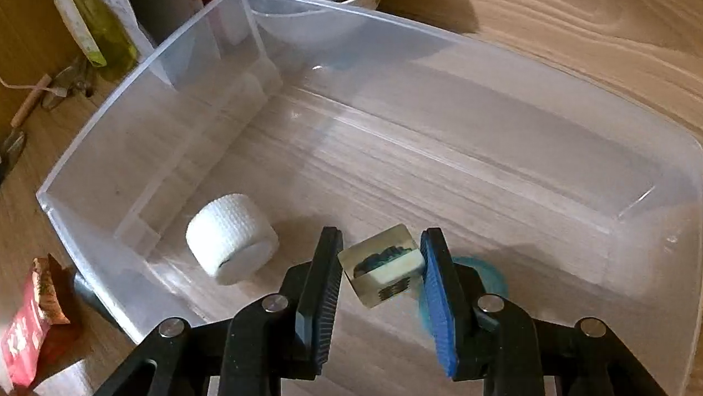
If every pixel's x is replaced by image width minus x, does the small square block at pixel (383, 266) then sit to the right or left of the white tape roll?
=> left
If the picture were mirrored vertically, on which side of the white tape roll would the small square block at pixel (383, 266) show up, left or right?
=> right
